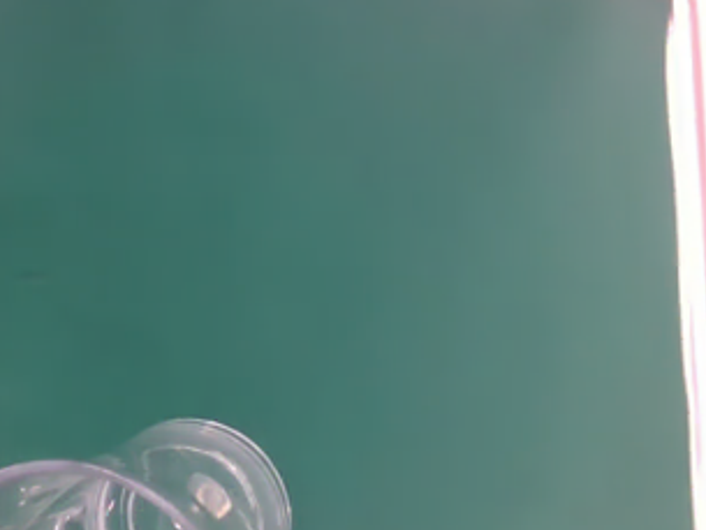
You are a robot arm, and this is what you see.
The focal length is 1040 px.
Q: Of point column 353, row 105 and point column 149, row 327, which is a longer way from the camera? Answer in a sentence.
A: The more distant is point column 353, row 105.
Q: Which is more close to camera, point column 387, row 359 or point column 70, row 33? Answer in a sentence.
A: Point column 70, row 33 is nearer the lens.
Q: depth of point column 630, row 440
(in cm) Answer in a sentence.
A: It's about 64.6 cm away.
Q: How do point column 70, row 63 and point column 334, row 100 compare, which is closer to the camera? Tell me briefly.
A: point column 70, row 63
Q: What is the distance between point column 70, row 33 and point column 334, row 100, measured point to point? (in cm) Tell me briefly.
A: Around 14.1 cm.
